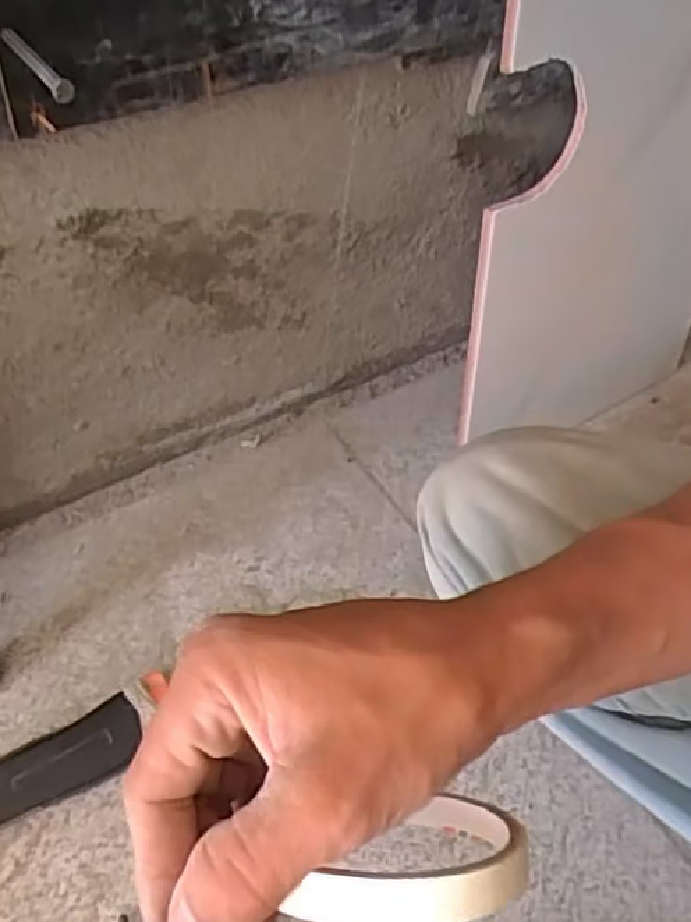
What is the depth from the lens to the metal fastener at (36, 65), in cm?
27.9
